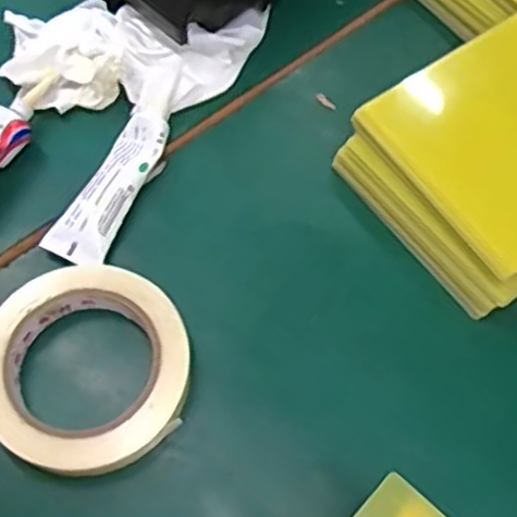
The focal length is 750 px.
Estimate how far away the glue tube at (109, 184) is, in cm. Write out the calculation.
Opposite edges: (167, 122), (66, 260)
Real span ≈ 10.8 cm
Apparent span = sqrt((167 - 66)^2 + (260 - 122)^2) = 171 px
Depth = focal length * real span / apparent span = 750 * 10.8 / 171 = 47.4 cm
